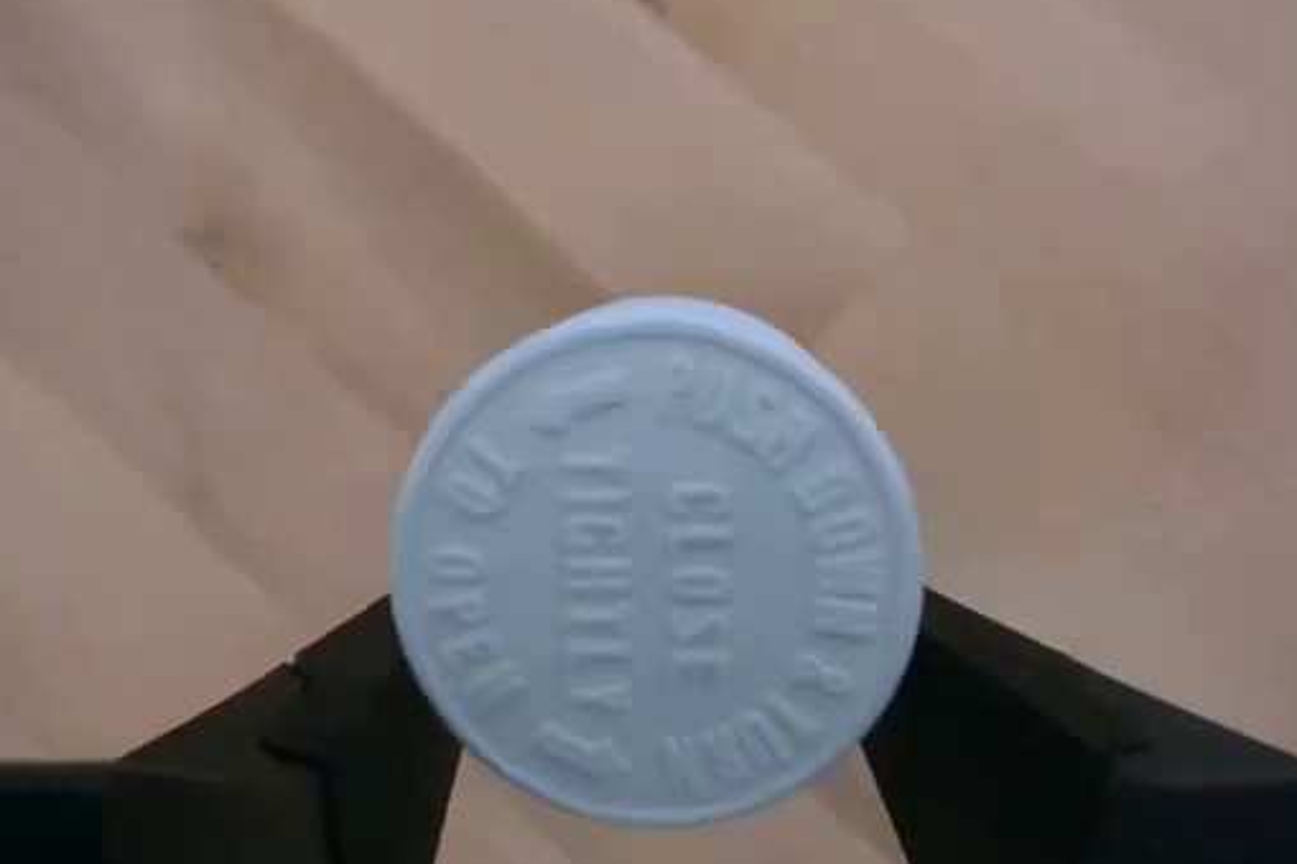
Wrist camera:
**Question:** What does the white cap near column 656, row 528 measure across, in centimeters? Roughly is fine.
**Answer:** That'd be about 4 cm.

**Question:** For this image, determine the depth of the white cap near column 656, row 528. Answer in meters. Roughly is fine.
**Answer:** The white cap near column 656, row 528 sits about 0.07 m away.

